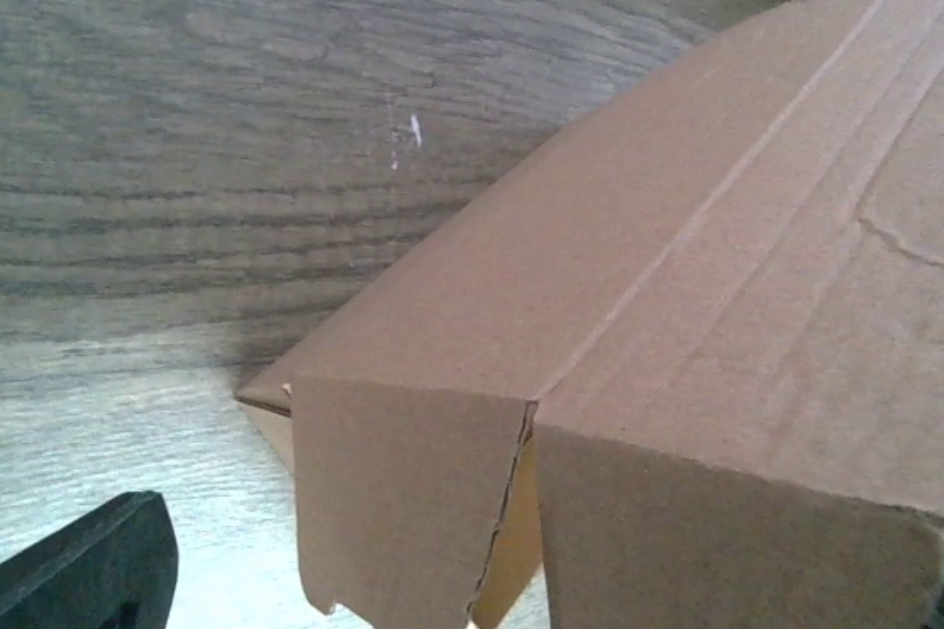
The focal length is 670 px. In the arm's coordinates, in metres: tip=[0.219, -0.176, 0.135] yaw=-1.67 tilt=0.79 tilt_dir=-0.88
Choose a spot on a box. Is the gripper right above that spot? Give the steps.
Box: pixel (678, 368)
Spot straight below the gripper: (210, 435)
Error right in the picture ≈ 0.014 m
Error up in the picture ≈ 0.023 m
Picture right, in the arm's axes = (cos(yaw), sin(yaw)) = (cos(-1.67), sin(-1.67)) = (-0.099, -0.995)
Picture up, in the arm's axes = (-sin(yaw), cos(yaw)) = (0.995, -0.099)
Move = error right * picture right + error up * picture up = 0.014 * (-0.099, -0.995) + 0.023 * (0.995, -0.099) = (0.021, -0.016) m
New position = tip + move = (0.219, -0.176) + (0.021, -0.016) = (0.240, -0.192) m
Length of the move = sqrt(0.021^2 + (-0.016)^2) = 0.026 m
Lined up (within 0.02 m)? 0.026 >= 0.02, so no
